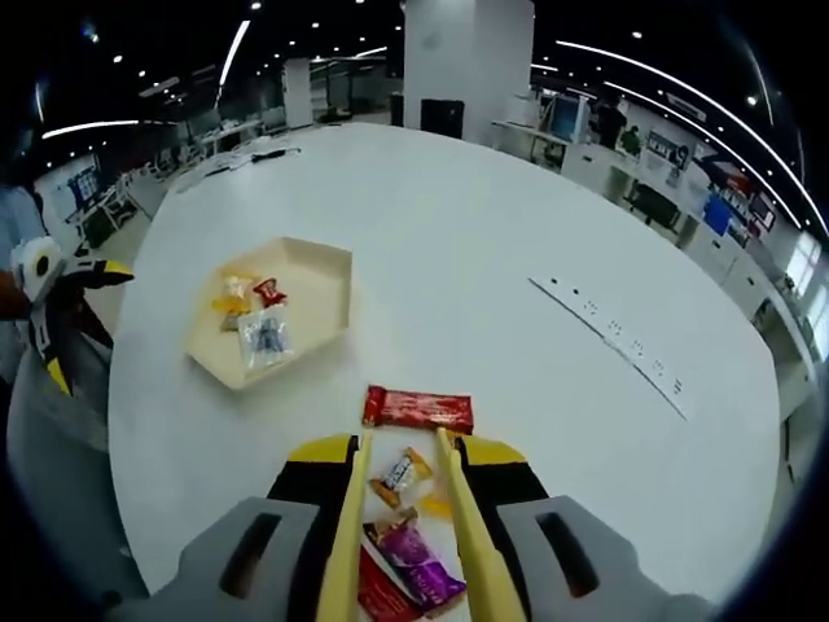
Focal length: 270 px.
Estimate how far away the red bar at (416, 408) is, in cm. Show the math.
Real size ≈ 8.4 cm
Edges: (365, 404), (472, 414)
Size in pixels = √((472 - 365)² + (414 - 404)²) = 107 px
Depth = focal length × real size / size in pixels = 270 × 8.4 / 107 = 21.2 cm
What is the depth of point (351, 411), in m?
0.21
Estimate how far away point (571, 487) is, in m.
0.16
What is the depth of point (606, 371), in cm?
23.5
